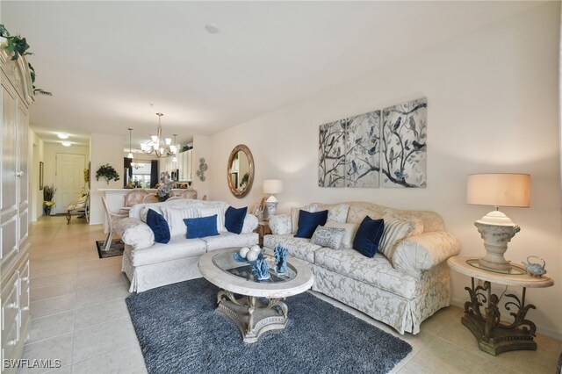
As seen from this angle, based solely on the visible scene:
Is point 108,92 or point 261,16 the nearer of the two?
point 261,16

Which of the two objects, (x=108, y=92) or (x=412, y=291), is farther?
(x=108, y=92)

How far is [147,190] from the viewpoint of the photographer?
627 cm

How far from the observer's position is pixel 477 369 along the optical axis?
1680mm

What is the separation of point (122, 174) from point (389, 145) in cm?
787

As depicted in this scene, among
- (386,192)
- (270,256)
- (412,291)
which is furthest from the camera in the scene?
(386,192)

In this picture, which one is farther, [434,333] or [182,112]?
[182,112]

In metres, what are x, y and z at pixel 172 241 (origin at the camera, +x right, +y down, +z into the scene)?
(-1.34, 0.68, 3.10)

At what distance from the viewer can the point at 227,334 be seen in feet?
6.49

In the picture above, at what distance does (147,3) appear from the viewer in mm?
2098

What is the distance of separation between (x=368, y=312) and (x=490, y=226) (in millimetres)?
1217

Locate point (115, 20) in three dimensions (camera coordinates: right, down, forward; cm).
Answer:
(-153, -153, 232)

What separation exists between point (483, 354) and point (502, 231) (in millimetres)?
910

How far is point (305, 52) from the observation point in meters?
2.83

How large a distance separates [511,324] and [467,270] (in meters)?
0.65

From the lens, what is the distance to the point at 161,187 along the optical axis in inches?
196

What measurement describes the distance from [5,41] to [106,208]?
386cm

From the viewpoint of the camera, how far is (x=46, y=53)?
2.87 meters

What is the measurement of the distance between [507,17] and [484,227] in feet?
6.27

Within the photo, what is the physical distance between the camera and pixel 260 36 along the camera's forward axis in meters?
2.54

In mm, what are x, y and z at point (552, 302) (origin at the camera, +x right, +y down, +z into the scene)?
(2215, 941, 2047)

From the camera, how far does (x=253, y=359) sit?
1704mm

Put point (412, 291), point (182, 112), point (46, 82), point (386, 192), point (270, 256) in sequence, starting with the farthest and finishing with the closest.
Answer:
1. point (182, 112)
2. point (46, 82)
3. point (386, 192)
4. point (270, 256)
5. point (412, 291)
